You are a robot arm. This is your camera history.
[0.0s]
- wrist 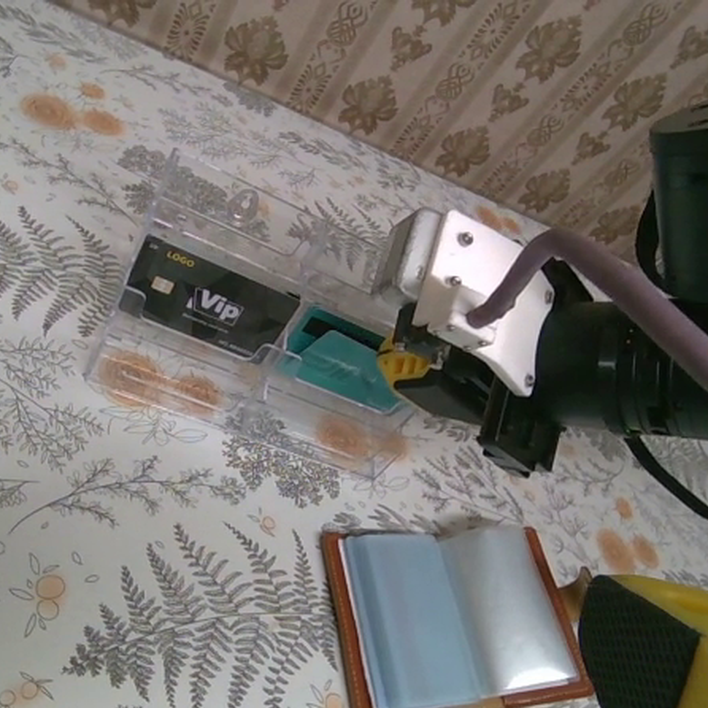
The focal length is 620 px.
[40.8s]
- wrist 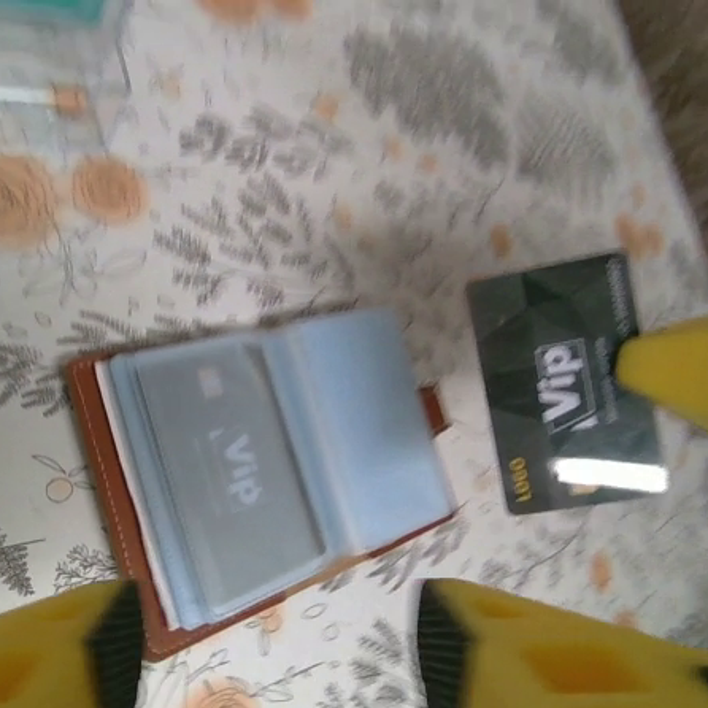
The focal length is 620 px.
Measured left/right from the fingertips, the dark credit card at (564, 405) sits ten centimetres to the right.
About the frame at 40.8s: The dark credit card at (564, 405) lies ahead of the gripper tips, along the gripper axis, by twelve centimetres.
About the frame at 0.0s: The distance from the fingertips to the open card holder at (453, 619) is thirty-one centimetres.
